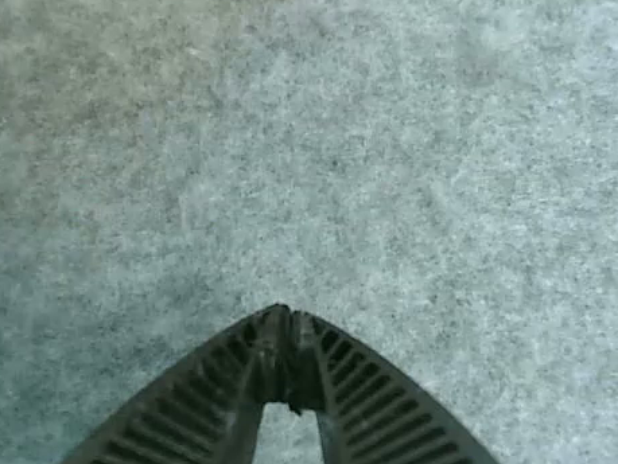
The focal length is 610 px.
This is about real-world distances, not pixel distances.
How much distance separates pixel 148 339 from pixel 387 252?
64mm

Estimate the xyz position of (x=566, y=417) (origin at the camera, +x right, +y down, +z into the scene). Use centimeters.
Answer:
(6.3, 4.6, 14.9)

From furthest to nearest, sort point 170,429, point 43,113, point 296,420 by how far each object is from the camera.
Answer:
point 43,113 > point 296,420 > point 170,429

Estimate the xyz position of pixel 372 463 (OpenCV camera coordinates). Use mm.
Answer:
(9, 32, 86)

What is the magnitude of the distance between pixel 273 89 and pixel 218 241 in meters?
0.047

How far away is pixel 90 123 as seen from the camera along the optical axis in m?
0.167

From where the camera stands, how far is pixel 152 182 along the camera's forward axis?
0.535 ft

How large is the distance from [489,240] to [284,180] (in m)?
0.057

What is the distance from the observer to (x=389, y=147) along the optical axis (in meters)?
0.168

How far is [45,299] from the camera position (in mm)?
153

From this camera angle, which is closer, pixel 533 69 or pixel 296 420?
pixel 296 420

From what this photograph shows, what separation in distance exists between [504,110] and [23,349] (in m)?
0.141

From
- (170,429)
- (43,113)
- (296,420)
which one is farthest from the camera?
(43,113)

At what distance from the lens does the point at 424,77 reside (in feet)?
0.573

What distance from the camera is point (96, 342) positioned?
151 millimetres

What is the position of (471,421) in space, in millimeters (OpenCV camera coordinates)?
(40, 46, 148)

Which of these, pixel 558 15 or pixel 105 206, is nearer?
pixel 105 206

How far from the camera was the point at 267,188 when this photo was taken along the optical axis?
0.164 meters

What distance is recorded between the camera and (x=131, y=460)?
8.5 centimetres

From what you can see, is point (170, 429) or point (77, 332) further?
point (77, 332)

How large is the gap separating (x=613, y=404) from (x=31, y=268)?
14.9cm

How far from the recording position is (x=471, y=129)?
0.170m

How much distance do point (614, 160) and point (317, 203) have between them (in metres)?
0.086
